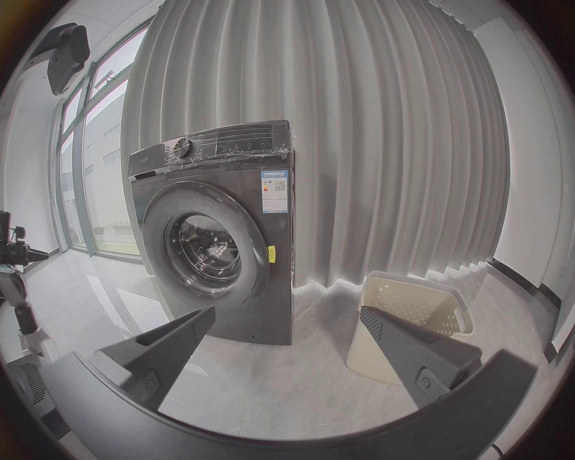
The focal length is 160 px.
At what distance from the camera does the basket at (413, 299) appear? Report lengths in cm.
48.2 centimeters from the camera.

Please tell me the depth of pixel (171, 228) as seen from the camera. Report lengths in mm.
About 456 millimeters from the camera.

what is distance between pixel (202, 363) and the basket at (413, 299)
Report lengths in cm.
90.8 centimeters

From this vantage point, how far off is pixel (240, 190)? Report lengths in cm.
39.1 centimeters.

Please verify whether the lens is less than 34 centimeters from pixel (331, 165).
Nope

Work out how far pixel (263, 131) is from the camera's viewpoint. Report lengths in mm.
About 341 millimeters.

